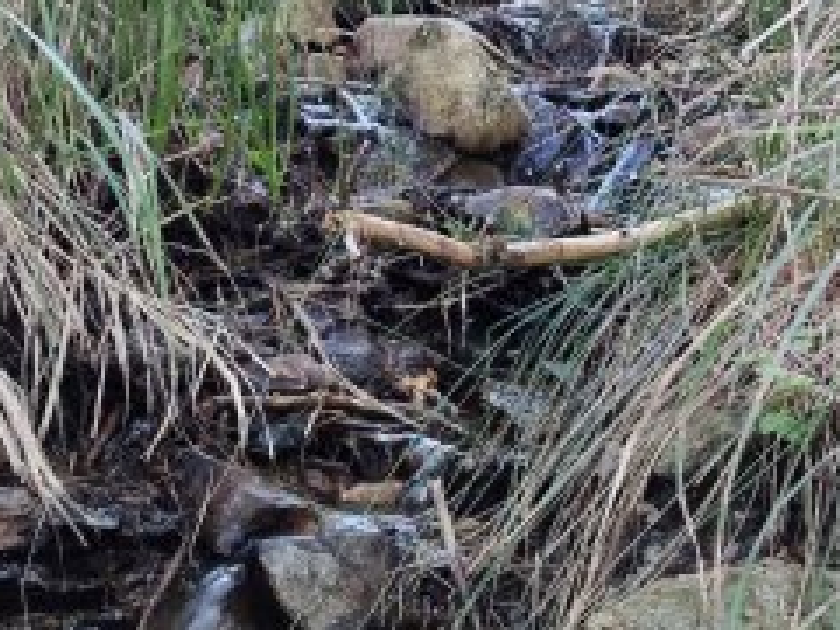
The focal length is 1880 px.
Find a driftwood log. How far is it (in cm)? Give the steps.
Location: (540, 246)
Edges: (330, 229), (764, 204)
Apparent size = sqrt((764 - 330)^2 + (229 - 204)^2) = 435 px
Actual size ≈ 60.7 cm
Depth = focal length * actual size / apparent size = 1880 * 60.7 / 435 = 262.3 cm
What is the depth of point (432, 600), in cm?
223.8
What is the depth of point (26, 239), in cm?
231.5
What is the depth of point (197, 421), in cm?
246.5
